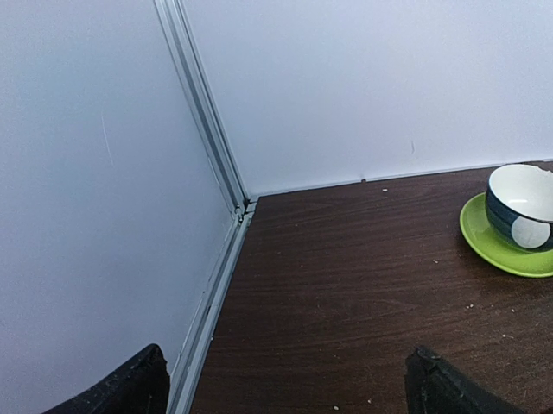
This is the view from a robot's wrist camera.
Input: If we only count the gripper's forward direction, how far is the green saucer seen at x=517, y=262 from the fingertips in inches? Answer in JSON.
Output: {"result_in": 5.1}
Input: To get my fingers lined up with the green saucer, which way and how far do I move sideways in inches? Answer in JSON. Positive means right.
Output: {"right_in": 9.3}
